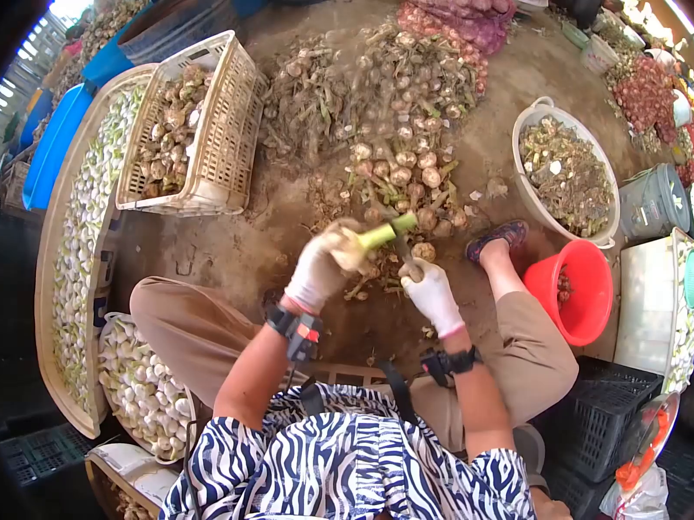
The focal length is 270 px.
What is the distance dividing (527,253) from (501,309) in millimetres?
355

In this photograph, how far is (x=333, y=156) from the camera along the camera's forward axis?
2.620 feet

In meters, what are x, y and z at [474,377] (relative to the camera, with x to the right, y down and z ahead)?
(0.200, 0.187, 0.358)

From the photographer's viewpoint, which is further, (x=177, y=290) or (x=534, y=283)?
(x=534, y=283)

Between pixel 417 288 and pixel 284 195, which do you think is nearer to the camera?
pixel 417 288

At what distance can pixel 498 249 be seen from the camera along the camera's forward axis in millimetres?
663

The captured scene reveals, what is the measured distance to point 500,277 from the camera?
597 mm

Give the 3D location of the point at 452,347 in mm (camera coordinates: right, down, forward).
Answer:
(165, 137, 378)

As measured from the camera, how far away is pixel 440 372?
0.403 m

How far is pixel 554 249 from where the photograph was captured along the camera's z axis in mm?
750

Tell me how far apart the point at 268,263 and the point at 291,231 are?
115mm

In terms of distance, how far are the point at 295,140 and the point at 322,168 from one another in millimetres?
127

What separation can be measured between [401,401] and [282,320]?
0.274 metres

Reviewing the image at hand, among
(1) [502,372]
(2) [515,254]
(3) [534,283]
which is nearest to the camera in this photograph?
(1) [502,372]

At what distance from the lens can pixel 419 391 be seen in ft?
1.498

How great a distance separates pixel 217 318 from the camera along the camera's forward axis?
461 millimetres

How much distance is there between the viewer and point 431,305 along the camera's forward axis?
1.293 feet

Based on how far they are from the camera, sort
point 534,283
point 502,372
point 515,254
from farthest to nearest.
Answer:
point 515,254
point 534,283
point 502,372

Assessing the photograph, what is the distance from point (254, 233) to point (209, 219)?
0.184 meters

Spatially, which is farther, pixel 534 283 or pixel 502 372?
pixel 534 283

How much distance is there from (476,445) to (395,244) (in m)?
0.575

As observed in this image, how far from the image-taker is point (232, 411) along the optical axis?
0.983 feet

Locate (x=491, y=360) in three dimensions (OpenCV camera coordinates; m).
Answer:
(0.280, 0.196, 0.439)
